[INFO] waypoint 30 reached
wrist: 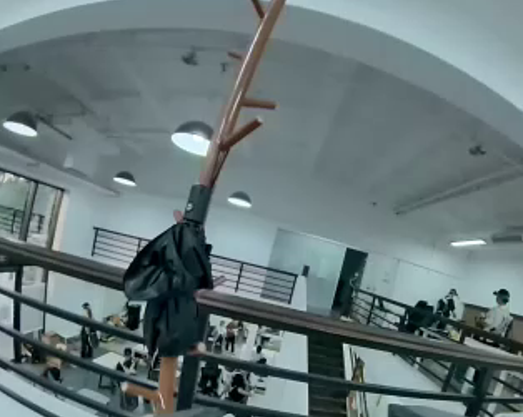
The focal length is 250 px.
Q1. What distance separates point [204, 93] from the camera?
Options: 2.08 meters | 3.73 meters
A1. 3.73 meters

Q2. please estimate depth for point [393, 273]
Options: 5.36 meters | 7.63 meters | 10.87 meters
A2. 5.36 meters

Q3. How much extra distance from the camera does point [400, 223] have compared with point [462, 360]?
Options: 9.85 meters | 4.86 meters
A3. 4.86 meters

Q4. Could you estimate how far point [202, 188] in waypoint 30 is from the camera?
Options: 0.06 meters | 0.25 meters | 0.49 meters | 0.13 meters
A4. 0.49 meters

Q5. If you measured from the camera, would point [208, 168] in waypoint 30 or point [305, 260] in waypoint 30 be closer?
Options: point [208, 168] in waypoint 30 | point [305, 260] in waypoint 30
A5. point [208, 168] in waypoint 30

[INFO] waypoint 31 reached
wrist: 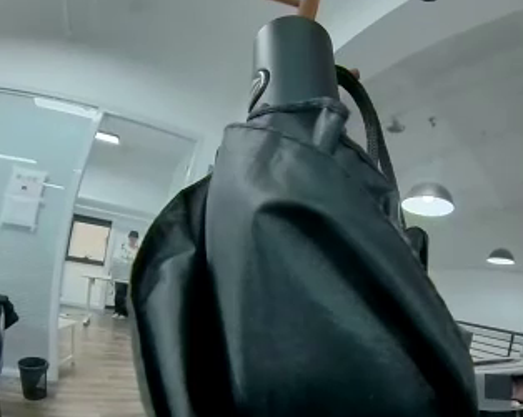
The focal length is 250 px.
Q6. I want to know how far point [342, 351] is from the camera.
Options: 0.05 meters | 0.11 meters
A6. 0.05 meters

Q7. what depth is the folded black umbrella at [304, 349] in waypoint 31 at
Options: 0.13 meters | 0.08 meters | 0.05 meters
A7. 0.05 meters

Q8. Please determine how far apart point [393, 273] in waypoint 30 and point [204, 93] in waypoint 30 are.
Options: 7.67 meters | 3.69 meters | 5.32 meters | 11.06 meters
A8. 5.32 meters

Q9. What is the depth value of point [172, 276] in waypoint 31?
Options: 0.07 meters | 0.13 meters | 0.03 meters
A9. 0.07 meters

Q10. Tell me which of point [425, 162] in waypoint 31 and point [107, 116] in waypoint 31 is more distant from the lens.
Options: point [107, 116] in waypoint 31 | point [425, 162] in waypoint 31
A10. point [425, 162] in waypoint 31

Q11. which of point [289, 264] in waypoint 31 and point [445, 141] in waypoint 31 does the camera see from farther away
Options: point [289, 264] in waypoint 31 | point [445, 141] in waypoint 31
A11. point [445, 141] in waypoint 31

